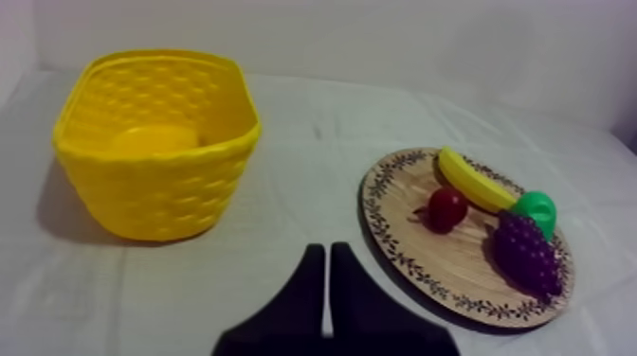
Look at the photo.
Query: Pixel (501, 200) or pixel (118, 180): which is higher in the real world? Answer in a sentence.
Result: Of pixel (501, 200) and pixel (118, 180), pixel (118, 180) is higher.
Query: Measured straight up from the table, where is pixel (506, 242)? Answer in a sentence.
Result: Relative to the table, the height of pixel (506, 242) is 3.3 cm.
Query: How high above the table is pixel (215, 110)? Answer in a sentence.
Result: Relative to the table, the height of pixel (215, 110) is 4.4 cm.
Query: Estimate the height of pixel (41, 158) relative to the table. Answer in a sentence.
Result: Pixel (41, 158) is 0.0 cm above the table.
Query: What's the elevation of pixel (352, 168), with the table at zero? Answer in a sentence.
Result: Measured up from the table, pixel (352, 168) is at 0.0 cm.
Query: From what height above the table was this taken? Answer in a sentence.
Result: The lens's height over the table is 28.1 cm.
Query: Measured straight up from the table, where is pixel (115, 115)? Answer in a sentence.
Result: Measured up from the table, pixel (115, 115) is at 3.4 cm.
